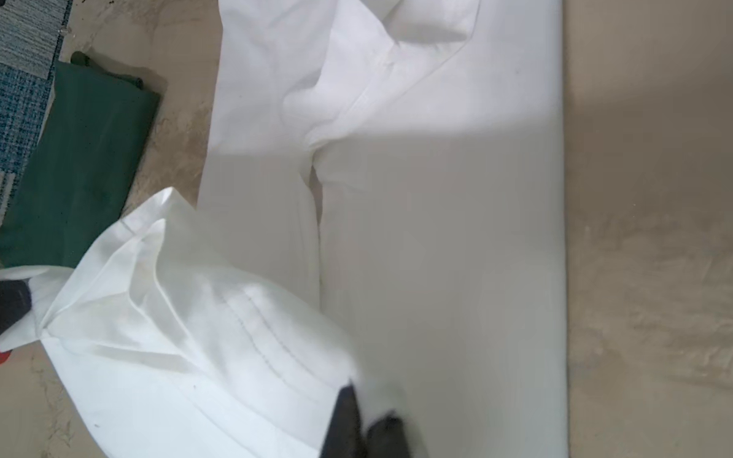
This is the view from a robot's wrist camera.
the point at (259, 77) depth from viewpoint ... 32 cm
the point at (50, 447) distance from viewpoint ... 42 cm
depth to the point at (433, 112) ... 24 cm
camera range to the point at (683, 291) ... 17 cm
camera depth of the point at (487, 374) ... 21 cm
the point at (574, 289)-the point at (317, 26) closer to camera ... the point at (574, 289)
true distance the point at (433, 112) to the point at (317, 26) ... 12 cm
